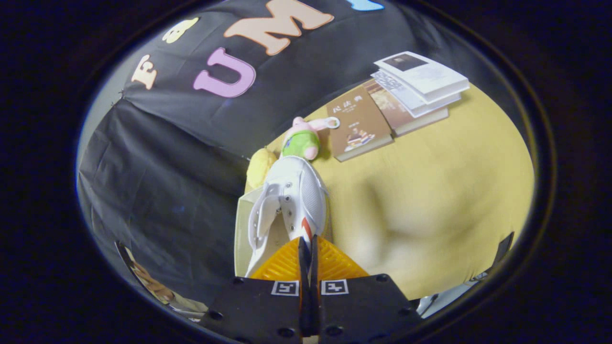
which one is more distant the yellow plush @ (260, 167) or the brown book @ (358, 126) the yellow plush
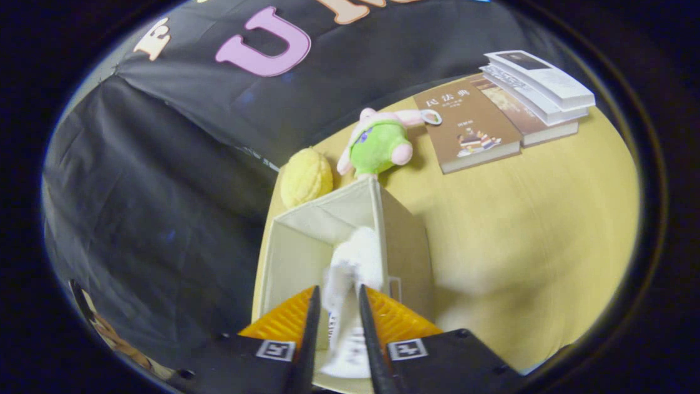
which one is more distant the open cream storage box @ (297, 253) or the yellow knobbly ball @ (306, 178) the yellow knobbly ball
